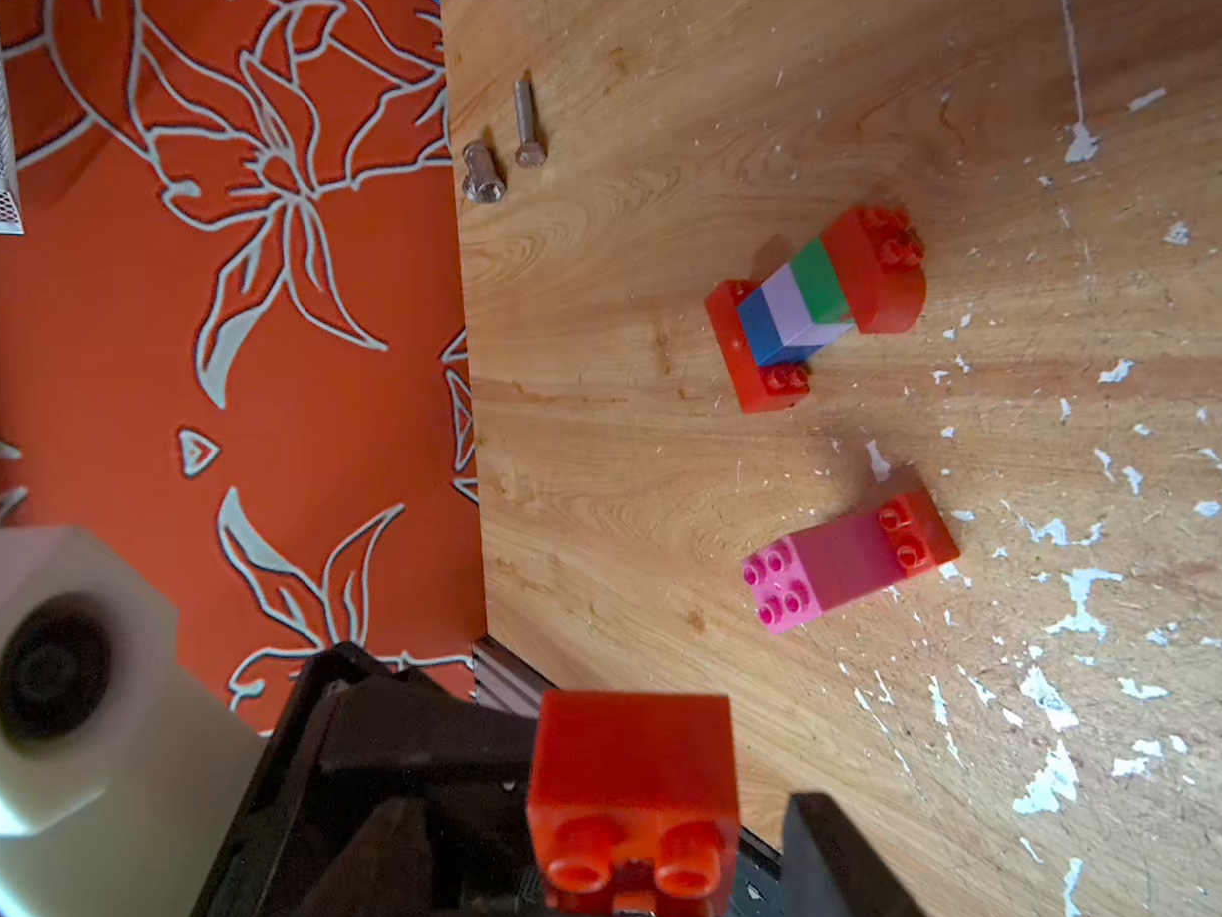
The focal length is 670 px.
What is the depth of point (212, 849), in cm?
14.4
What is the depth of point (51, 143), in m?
0.561
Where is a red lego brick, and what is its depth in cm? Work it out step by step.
Location: (874, 247)
Edges: (857, 206), (907, 329)
Size in the image = sqrt((907 - 857)^2 + (329 - 206)^2) = 133 px
Actual size ≈ 5.4 cm
Distance = focal length * actual size / size in the image = 670 * 5.4 / 133 = 27.2 cm
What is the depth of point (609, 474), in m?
0.520
